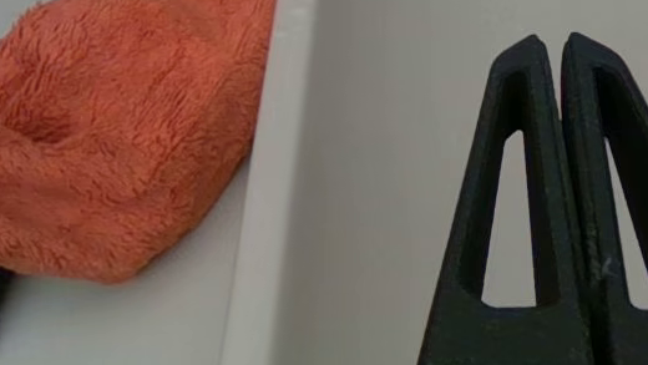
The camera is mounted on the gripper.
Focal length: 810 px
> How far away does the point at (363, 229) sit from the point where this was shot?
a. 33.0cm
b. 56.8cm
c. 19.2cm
a
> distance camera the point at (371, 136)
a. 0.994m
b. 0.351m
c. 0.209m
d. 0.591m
b
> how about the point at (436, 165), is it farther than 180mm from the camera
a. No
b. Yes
b
